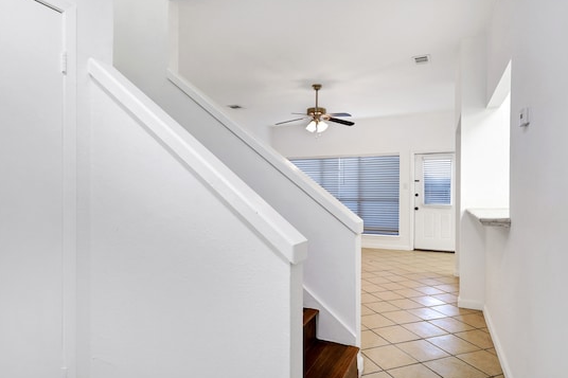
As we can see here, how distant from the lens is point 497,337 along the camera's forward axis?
2.44 meters

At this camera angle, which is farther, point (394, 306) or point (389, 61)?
point (389, 61)

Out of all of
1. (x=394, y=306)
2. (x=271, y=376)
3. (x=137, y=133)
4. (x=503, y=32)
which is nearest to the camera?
(x=271, y=376)

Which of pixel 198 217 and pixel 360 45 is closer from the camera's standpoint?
pixel 198 217

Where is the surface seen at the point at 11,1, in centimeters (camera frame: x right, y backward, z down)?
(-98, -127, -67)

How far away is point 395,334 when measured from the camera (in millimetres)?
2745

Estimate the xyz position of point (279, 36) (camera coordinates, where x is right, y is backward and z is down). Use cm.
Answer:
(-5, -348, -149)

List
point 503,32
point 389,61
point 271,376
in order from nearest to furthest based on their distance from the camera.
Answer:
point 271,376 → point 503,32 → point 389,61

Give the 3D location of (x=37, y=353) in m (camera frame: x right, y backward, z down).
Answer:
(-0.98, -1.38, 0.65)

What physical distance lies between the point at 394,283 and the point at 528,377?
2.71 m

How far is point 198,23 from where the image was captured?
3.28 m

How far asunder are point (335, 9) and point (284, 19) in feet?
1.54

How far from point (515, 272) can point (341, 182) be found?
576cm

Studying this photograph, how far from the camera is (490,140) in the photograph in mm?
3319

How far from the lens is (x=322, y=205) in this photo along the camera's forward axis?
2.06 meters

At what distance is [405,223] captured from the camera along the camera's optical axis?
6.86m

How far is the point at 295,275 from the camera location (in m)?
1.13

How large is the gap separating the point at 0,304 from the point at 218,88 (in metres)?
4.42

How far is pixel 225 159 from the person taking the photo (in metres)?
2.36

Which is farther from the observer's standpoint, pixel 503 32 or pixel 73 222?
pixel 503 32

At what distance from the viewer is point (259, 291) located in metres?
1.16

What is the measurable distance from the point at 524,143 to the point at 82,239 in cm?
212

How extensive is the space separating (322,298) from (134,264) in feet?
3.74
